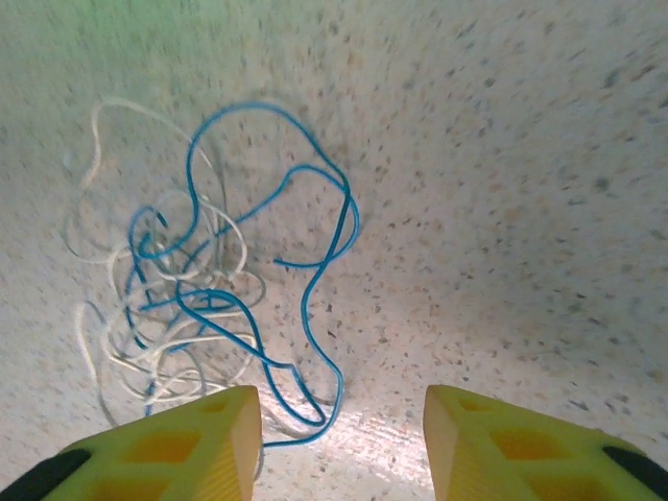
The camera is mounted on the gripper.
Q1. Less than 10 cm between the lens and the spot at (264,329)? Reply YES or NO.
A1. NO

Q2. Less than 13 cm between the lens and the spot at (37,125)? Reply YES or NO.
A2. NO

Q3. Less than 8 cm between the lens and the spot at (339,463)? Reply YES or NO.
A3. NO

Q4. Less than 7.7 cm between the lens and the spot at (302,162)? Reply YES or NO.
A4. NO

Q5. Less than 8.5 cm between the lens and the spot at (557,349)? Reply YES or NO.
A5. NO

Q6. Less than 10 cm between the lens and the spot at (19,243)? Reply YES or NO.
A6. NO

